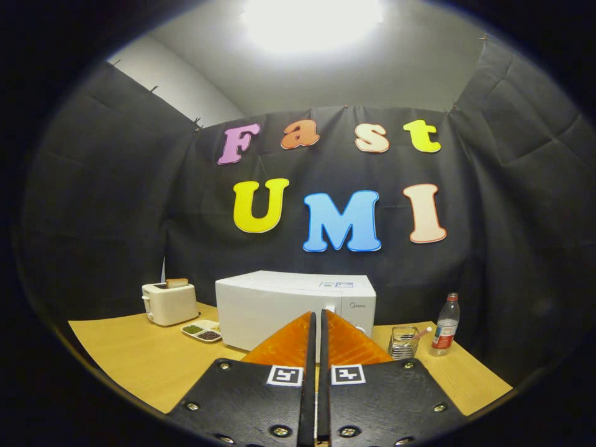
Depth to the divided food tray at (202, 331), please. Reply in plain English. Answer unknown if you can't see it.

From where the picture was taken, the divided food tray at (202, 331) is about 21.7 inches away.

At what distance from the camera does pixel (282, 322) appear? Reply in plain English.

The estimated depth of pixel (282, 322) from the camera is 16.3 inches.

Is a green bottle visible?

No.

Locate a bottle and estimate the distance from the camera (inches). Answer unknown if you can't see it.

(446, 324), 13.4 inches

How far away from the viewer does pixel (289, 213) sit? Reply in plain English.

The range from the camera to pixel (289, 213) is 38.2 inches.

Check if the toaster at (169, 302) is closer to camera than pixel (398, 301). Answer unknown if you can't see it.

Yes.

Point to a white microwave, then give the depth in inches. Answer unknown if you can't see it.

(294, 307), 16.1 inches

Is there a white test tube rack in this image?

No.

